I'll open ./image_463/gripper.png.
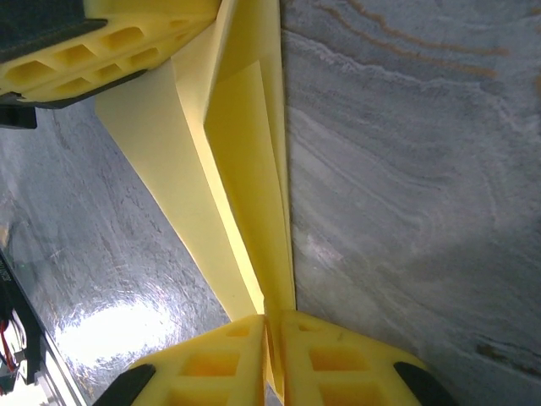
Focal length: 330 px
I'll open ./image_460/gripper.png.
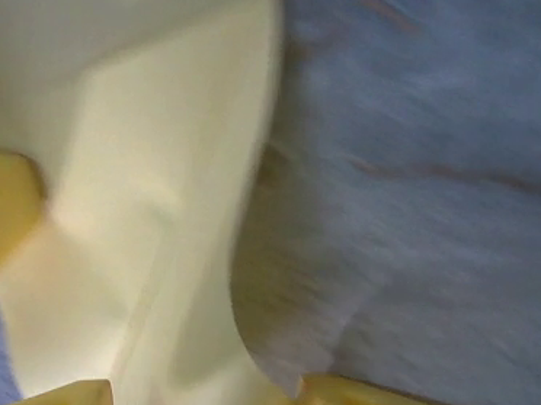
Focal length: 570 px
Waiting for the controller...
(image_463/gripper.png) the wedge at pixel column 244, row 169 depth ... 10 cm.
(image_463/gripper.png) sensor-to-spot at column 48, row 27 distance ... 7 cm.
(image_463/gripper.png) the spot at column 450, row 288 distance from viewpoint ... 7 cm.
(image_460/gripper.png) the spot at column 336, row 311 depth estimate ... 9 cm.
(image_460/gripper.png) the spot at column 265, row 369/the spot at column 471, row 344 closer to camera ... The spot at column 471, row 344.
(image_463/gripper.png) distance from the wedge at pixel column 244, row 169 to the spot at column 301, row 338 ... 5 cm.
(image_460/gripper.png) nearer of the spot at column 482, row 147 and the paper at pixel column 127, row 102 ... The spot at column 482, row 147.
